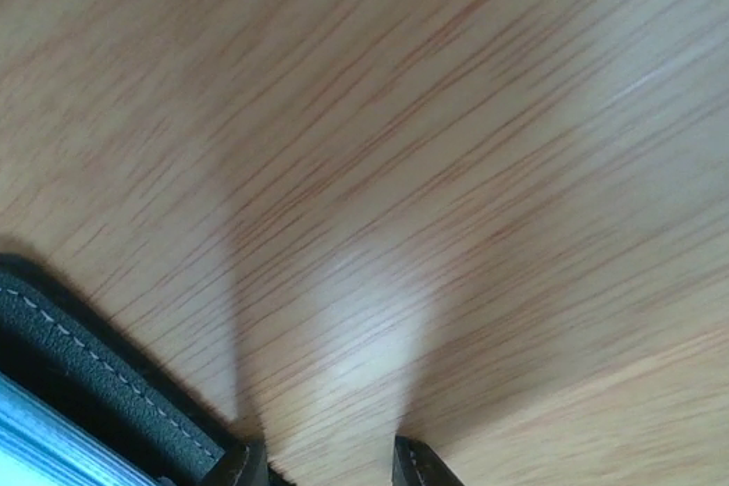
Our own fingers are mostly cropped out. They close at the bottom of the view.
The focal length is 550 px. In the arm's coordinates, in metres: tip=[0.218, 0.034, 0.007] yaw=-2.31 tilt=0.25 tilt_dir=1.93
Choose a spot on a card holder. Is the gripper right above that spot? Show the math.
Card holder: pixel (6, 309)
Where the gripper would land: (330, 460)
Gap right in the image ~ -0.045 m
Gap up in the image ~ 0.036 m
Image right, in the arm's axes = (cos(yaw), sin(yaw)) = (cos(-2.31), sin(-2.31)) = (-0.674, -0.739)
Image up, in the arm's axes = (-sin(yaw), cos(yaw)) = (0.739, -0.674)
Move = gap right * image right + gap up * image up = -0.045 * (-0.674, -0.739) + 0.036 * (0.739, -0.674) = (0.057, 0.009) m
New position = tip + move = (0.218, 0.034) + (0.057, 0.009) = (0.275, 0.043) m
Distance to move = sqrt(0.057**2 + 0.009**2) = 0.058 m
Lined up (within 0.02 m)? 0.058 >= 0.02, so no
